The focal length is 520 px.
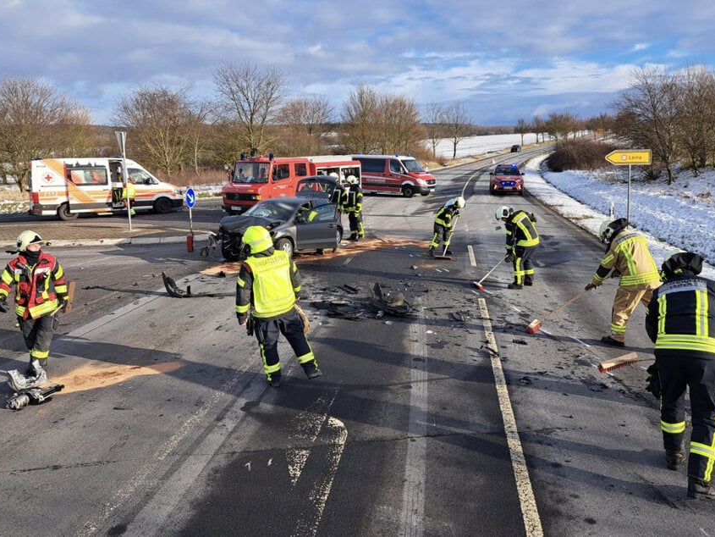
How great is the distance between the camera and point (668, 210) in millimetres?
20388

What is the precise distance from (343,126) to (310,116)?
365 cm

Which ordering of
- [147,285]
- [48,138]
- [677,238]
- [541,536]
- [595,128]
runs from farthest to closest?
[595,128]
[48,138]
[677,238]
[147,285]
[541,536]

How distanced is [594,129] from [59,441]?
7633cm

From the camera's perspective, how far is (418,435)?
4.66m

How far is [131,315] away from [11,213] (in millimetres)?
19172

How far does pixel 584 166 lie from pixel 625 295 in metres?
38.0

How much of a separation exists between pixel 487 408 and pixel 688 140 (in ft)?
84.6

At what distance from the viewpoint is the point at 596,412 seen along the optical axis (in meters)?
5.11

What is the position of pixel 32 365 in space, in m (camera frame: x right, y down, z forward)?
(-3.44, 1.03, 5.59)

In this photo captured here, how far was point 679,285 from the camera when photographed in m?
4.22

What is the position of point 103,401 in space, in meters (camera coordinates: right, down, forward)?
(-2.62, 1.37, 5.43)

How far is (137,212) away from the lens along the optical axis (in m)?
22.7

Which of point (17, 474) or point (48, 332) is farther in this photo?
point (48, 332)

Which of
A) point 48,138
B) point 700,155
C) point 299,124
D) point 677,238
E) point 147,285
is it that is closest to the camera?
point 147,285

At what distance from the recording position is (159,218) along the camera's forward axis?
809 inches

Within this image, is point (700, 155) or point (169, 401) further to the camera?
point (700, 155)

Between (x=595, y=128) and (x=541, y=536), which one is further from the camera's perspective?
(x=595, y=128)

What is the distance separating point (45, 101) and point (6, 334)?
30874 mm

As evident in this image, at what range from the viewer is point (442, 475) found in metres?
4.03

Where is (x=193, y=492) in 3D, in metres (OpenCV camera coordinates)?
(-1.20, 1.64, 3.85)

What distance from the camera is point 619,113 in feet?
94.6

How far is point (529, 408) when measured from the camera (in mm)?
5177
